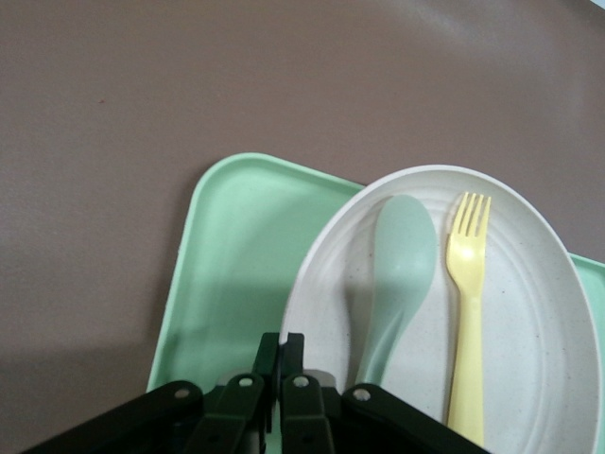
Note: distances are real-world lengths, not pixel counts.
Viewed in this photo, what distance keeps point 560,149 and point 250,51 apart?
0.912ft

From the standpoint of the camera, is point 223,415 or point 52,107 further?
point 52,107

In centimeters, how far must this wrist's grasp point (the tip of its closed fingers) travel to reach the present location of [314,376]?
3.3

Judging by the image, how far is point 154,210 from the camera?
18.8 cm

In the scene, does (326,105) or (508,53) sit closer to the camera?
(326,105)

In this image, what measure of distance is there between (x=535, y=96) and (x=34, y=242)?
0.375 meters

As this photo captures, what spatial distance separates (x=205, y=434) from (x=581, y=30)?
1.496ft

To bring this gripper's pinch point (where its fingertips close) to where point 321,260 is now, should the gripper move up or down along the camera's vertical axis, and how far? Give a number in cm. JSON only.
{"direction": "up", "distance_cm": 4.8}

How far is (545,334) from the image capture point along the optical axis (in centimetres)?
21.8

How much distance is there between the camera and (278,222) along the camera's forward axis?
0.689 feet

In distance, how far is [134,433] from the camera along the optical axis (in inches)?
3.69

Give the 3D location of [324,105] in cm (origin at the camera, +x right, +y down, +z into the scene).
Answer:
(1.2, -8.0, 23.3)

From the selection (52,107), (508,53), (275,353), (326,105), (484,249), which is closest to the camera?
(275,353)

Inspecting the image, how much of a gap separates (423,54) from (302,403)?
257 mm

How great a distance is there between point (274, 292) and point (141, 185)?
90 millimetres

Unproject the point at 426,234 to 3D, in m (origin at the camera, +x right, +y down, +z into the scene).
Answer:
(0.065, 0.002, 0.195)

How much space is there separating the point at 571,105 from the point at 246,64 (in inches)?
11.87

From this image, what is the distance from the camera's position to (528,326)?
0.220 m

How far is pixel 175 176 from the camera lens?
0.636 feet

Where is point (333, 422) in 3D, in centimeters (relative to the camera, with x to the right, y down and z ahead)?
(0.8, 5.6, 10.6)

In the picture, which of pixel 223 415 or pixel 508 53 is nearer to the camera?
pixel 223 415

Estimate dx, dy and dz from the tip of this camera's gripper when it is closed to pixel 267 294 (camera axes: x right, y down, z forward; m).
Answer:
(-0.011, -0.027, 0.039)

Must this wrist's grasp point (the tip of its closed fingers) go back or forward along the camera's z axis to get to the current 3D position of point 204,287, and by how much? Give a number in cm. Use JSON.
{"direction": "forward", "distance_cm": 2.7}

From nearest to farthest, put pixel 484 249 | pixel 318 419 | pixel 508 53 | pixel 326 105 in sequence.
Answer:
1. pixel 318 419
2. pixel 484 249
3. pixel 326 105
4. pixel 508 53

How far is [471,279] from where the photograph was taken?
21.1 cm

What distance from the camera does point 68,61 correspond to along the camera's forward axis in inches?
7.06

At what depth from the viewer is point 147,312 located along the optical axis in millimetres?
183
